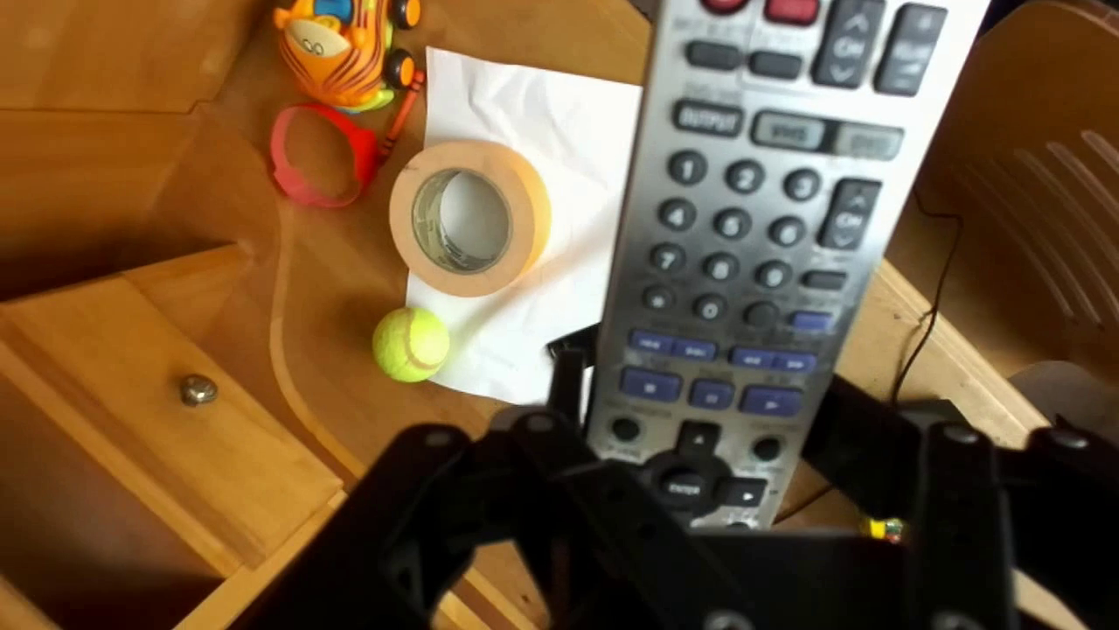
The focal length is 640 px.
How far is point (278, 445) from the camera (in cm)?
40.6
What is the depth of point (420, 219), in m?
0.49
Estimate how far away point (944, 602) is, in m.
0.07
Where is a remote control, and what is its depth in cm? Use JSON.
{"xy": [725, 254], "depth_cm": 12.2}
